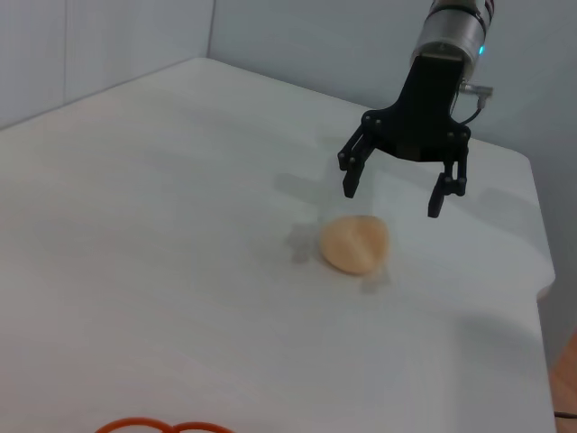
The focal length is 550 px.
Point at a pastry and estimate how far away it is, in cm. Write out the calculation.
Location: (355, 244)
Opposite edges: (318, 246), (389, 246)
Span in the image = 389 - 318 = 71 px
Actual span ≈ 6.5 cm
Distance from the camera = focal length × actual span / span in the image = 550 × 6.5 / 71 = 50.4 cm
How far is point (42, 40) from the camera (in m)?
0.585
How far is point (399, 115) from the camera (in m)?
0.456
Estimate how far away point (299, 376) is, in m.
0.374
